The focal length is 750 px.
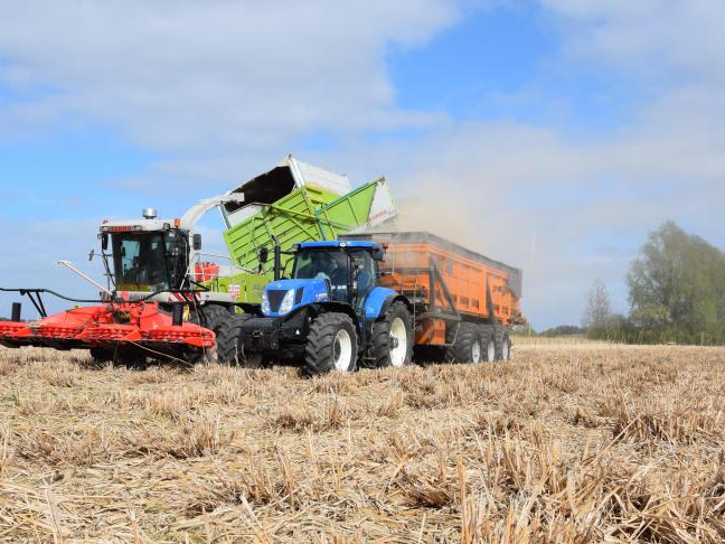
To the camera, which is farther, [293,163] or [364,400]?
[293,163]

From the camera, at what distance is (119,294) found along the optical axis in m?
12.0

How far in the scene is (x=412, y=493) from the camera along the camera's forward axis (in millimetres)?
3370

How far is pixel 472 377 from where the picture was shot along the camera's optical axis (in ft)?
29.5

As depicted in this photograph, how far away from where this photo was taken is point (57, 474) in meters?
3.93

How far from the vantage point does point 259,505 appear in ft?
10.9

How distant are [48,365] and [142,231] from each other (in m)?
3.01

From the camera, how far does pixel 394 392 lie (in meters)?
6.85

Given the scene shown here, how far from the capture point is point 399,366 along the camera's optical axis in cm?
1105

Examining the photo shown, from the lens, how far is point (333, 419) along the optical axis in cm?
549

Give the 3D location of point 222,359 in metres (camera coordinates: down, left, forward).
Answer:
(1.24, 1.99, 10.50)

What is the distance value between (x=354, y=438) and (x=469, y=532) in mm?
2290

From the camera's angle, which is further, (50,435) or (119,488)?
(50,435)

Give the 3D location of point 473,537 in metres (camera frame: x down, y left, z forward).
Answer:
(0.95, -0.40, 2.72)

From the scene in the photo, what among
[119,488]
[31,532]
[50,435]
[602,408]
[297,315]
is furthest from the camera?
[297,315]

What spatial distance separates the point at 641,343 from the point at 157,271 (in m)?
41.4

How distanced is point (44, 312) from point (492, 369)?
6.66 metres

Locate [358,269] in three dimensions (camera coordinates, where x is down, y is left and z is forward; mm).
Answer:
(-42, 63, 11172)

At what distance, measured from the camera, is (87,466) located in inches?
162

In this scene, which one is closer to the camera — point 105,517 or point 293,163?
point 105,517

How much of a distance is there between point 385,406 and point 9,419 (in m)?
2.98

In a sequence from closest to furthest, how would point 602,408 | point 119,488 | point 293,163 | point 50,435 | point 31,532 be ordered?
point 31,532
point 119,488
point 50,435
point 602,408
point 293,163

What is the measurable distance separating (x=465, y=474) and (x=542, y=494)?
492 mm
